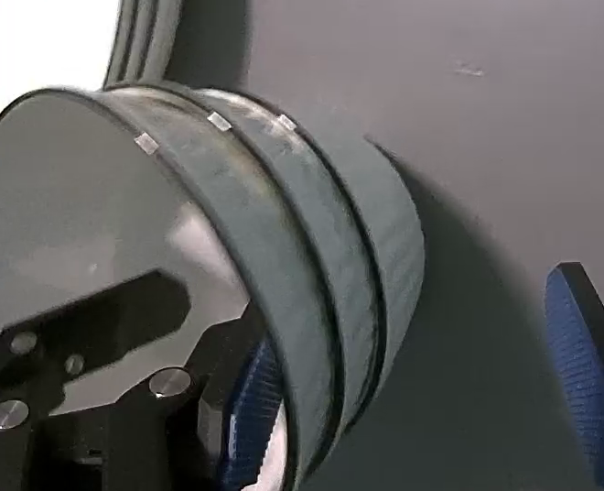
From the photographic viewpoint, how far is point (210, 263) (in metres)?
0.173

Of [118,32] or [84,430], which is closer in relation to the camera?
[84,430]

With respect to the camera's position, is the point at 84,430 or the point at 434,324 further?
the point at 434,324

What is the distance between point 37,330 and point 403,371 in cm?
11.8

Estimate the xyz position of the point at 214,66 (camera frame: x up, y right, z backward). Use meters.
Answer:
(0.066, -0.035, -0.205)

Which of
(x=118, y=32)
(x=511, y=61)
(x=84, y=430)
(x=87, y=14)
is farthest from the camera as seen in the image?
(x=87, y=14)

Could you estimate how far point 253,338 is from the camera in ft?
0.326

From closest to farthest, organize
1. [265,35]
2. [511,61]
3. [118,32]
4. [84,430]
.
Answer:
1. [84,430]
2. [511,61]
3. [118,32]
4. [265,35]

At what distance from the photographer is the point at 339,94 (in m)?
0.176

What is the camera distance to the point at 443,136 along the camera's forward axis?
0.160 metres

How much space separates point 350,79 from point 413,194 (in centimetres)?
4.2

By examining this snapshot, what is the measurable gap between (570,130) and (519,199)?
0.081 feet

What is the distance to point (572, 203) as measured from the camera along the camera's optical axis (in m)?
0.142

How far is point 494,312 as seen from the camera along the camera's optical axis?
0.541ft

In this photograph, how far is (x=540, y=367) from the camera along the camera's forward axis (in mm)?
160

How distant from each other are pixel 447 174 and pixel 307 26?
0.068 meters

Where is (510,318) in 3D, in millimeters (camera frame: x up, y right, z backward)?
(-24, 62, -162)

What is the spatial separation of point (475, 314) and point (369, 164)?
2.28 inches

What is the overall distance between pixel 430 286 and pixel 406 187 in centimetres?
3.3

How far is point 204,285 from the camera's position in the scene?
0.175 metres

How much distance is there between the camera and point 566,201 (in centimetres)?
14.3

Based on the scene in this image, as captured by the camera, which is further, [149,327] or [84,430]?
[149,327]

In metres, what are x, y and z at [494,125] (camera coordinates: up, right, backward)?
(0.033, 0.054, -0.150)
